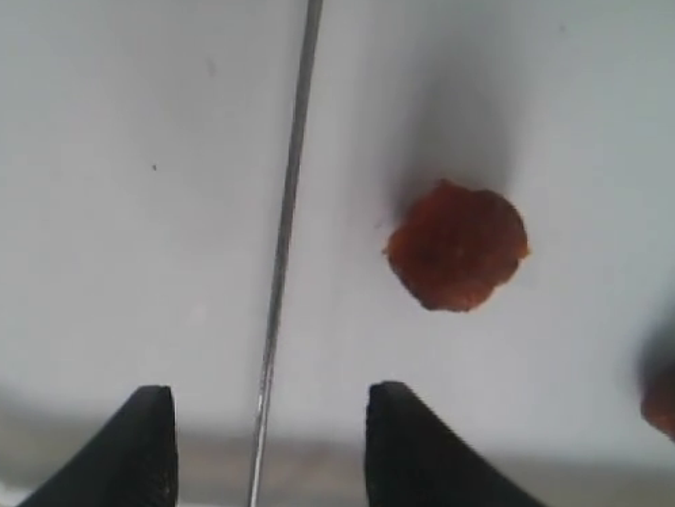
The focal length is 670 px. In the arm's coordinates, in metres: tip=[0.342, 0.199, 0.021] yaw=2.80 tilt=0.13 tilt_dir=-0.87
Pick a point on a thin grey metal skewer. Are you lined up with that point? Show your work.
Thin grey metal skewer: at (262, 433)
Where the gripper would land: (286, 355)
Error right in the picture ≈ -0.005 m
Error up in the picture ≈ -0.019 m
Picture right, in the arm's axes = (cos(yaw), sin(yaw)) = (cos(2.80), sin(2.80)) = (-0.942, 0.335)
Picture up, in the arm's axes = (-sin(yaw), cos(yaw)) = (-0.335, -0.942)
Move = error right * picture right + error up * picture up = -0.005 * (-0.942, 0.335) + (-0.019) * (-0.335, -0.942) = (0.011, 0.016) m
New position = tip + move = (0.342, 0.199) + (0.011, 0.016) = (0.353, 0.215) m
Distance to move = sqrt(0.011^2 + 0.016^2) = 0.019 m
Lined up (within 0.02 m)? 0.019 < 0.02, so yes
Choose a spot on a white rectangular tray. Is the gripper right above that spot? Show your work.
White rectangular tray: at (84, 105)
Where the gripper would land: (286, 355)
Error right in the picture ≈ -0.045 m
Error up in the picture ≈ 0.054 m
Picture right, in the arm's axes = (cos(yaw), sin(yaw)) = (cos(2.80), sin(2.80)) = (-0.942, 0.335)
Picture up, in the arm's axes = (-sin(yaw), cos(yaw)) = (-0.335, -0.942)
Move = error right * picture right + error up * picture up = -0.045 * (-0.942, 0.335) + 0.054 * (-0.335, -0.942) = (0.024, -0.066) m
New position = tip + move = (0.342, 0.199) + (0.024, -0.066) = (0.366, 0.133) m
Distance to move = sqrt(0.024^2 + (-0.066)^2) = 0.070 m
Lined up (within 0.02 m)? 0.070 >= 0.02, so no
